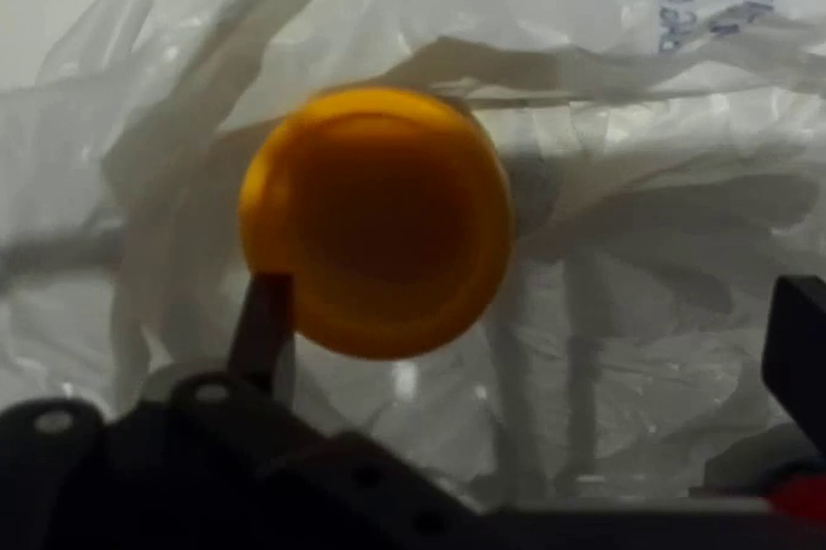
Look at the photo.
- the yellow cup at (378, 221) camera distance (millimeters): 158
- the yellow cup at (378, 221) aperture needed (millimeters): 49
